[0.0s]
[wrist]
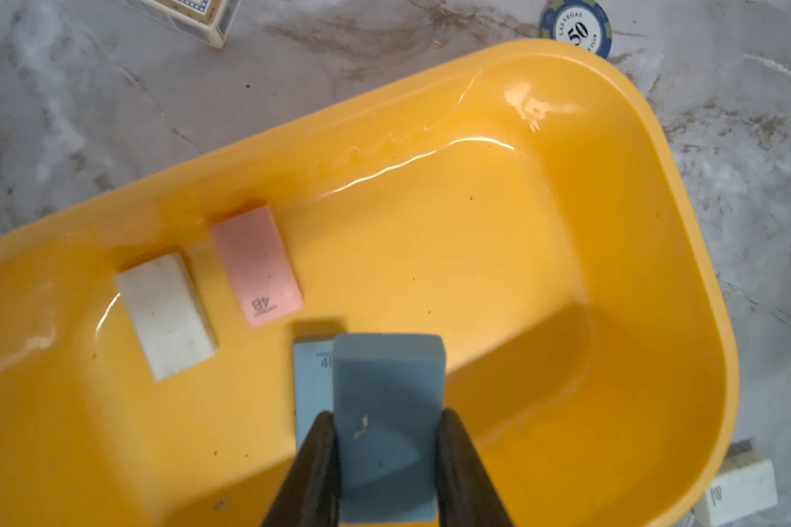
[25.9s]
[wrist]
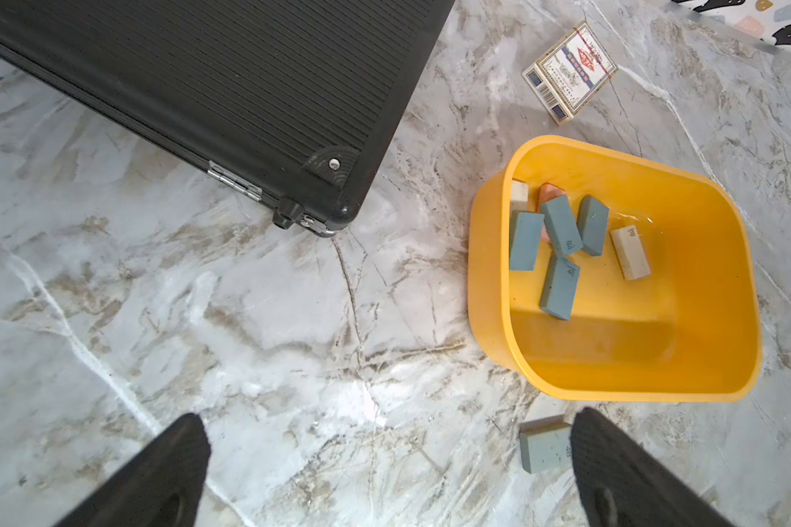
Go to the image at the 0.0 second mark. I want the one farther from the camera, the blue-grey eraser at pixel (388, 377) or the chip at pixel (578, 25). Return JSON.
{"value": "chip"}

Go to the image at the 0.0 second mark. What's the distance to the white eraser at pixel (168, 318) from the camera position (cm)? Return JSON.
{"value_cm": 15.4}

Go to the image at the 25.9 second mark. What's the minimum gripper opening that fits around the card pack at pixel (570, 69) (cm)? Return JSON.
{"value_cm": 5.6}

